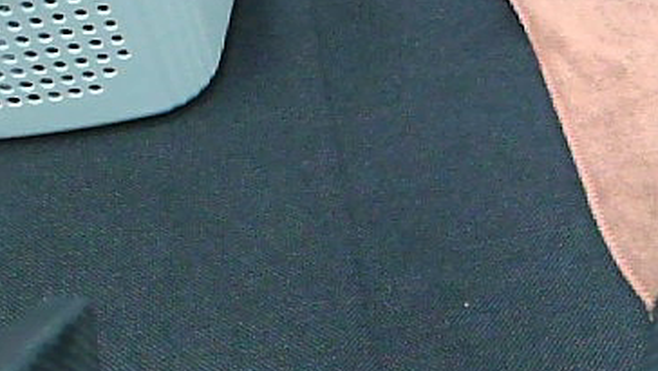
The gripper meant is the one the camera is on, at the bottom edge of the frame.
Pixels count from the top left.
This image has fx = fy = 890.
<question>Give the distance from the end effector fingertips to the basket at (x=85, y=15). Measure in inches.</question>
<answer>about 13 in</answer>
